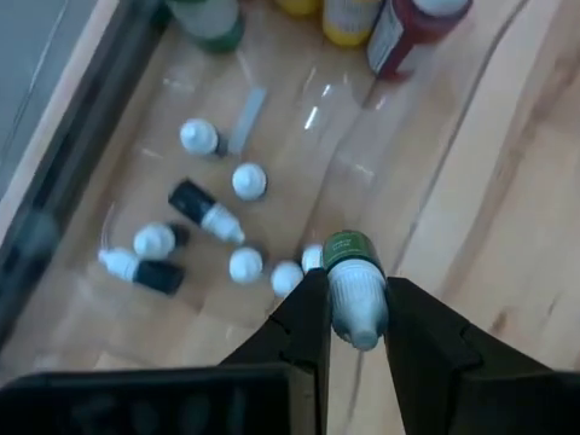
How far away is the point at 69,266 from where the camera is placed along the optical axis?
0.836 feet

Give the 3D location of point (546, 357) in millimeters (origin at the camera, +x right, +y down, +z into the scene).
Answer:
(173, 94, 246)

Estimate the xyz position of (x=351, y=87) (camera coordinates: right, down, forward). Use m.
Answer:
(0.039, -0.081, 0.243)

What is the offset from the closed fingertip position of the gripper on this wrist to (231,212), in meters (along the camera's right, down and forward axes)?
(-0.056, -0.023, 0.142)

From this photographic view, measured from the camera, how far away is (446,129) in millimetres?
242

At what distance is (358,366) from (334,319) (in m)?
0.174

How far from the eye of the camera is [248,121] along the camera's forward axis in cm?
24.6

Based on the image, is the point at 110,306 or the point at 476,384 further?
the point at 110,306

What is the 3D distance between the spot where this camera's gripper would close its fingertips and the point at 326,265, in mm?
13

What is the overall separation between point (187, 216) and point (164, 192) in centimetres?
2.9

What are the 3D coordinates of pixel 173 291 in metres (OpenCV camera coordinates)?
(-0.068, 0.044, 0.237)

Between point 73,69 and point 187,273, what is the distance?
0.453 ft

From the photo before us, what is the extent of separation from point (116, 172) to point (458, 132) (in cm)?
21.6

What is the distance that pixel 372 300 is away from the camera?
0.093m

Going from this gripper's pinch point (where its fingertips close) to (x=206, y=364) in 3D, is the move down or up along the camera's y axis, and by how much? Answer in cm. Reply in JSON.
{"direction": "down", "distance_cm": 7.4}

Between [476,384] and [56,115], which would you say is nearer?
[476,384]

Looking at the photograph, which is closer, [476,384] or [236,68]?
[476,384]

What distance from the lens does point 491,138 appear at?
0.793ft

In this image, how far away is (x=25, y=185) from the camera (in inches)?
9.43

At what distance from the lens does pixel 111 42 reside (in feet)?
0.768

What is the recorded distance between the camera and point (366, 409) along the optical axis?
0.829 feet

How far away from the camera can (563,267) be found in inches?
9.58

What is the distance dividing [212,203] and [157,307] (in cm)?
7.9

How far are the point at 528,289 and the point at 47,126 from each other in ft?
1.036

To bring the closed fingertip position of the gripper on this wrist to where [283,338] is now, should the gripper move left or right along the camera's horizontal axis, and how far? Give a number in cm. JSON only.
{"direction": "left", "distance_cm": 2.1}
